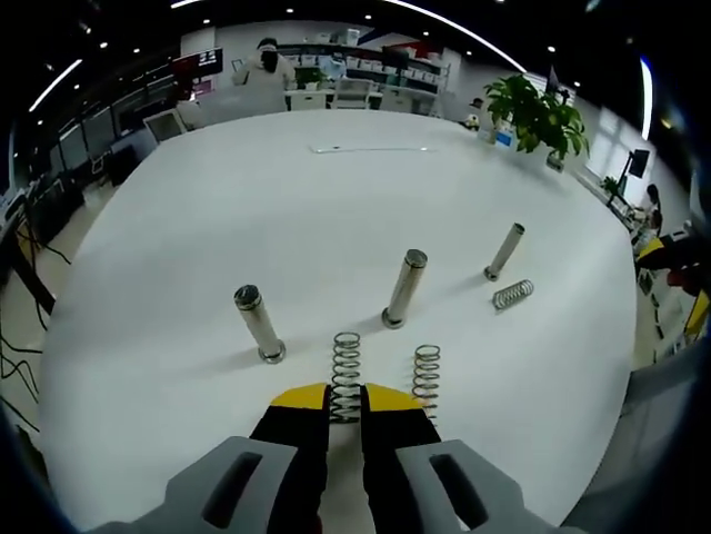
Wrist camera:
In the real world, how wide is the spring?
about 0.6 inches
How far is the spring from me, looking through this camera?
about 5.2 inches
